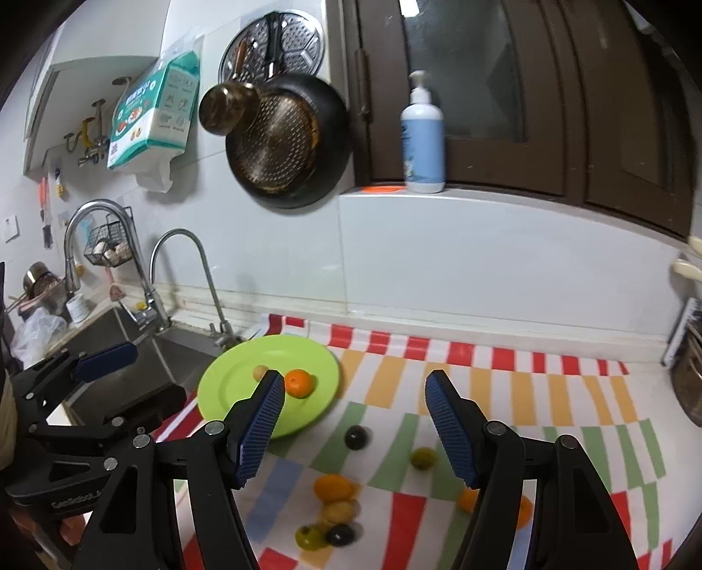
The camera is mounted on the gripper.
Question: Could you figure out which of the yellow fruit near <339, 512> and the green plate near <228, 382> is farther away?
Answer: The green plate

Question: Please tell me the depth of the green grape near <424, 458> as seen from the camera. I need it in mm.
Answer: Approx. 245 mm

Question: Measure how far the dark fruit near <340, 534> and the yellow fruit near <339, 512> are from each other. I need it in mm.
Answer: Approx. 25 mm

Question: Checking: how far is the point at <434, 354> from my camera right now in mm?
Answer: Approx. 420 mm

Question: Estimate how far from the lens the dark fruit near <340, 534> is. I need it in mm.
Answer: Approx. 175 mm

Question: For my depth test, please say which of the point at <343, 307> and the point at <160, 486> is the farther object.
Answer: The point at <343, 307>

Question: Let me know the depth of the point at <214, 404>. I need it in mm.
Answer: Approx. 329 mm

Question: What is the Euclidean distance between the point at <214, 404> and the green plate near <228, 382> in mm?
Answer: Approx. 57 mm

